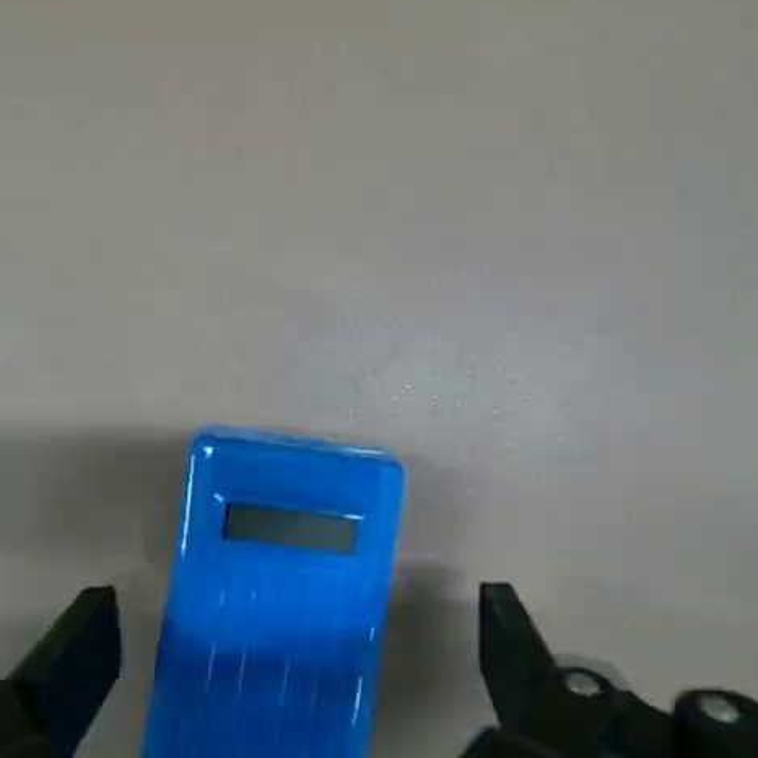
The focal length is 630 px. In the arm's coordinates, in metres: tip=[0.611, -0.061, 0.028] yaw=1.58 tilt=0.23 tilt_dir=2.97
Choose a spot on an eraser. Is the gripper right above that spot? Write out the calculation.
Eraser: at (278, 588)
Spot straight below the gripper: (304, 591)
Offset right in the picture ≈ -0.005 m
Offset up in the picture ≈ 0.003 m
Picture right, in the arm's axes = (cos(yaw), sin(yaw)) = (cos(1.58), sin(1.58)) = (-0.009, 1.000)
Picture up, in the arm's axes = (-sin(yaw), cos(yaw)) = (-1.000, -0.009)
Move = offset right × picture right + offset up × picture up = -0.005 × (-0.009, 1.000) + 0.003 × (-1.000, -0.009) = (-0.003, -0.005) m
Target = tip + move = (0.611, -0.061) + (-0.003, -0.005) = (0.608, -0.066) m
Distance to move = √((-0.003)² + (-0.005)²) = 0.006 m
Lined up (within 0.02 m)? 0.006 < 0.02, so yes
